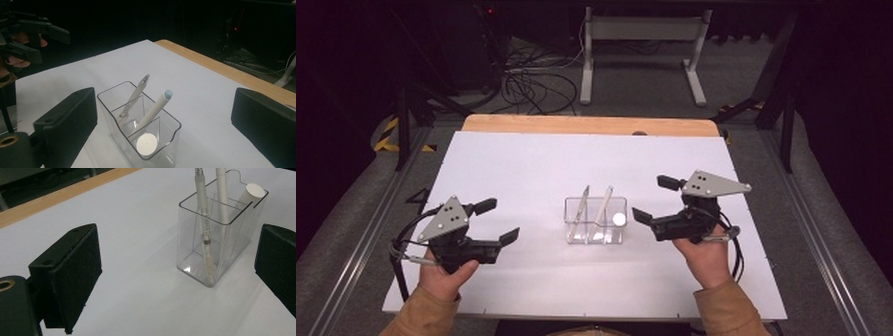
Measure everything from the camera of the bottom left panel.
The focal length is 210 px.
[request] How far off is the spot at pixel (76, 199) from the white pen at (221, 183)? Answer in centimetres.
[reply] About 31.4 cm, straight-line.
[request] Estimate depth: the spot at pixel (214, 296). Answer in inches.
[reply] It's 10.1 in away.
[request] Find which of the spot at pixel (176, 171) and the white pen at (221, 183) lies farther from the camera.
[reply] Farther: the spot at pixel (176, 171)
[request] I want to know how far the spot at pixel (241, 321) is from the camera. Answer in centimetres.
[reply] I'd estimate 22.9 cm.
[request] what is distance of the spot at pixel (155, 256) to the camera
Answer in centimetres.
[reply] It's 31.5 cm away.
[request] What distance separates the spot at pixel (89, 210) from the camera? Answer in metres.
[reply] I'd estimate 0.420 m.
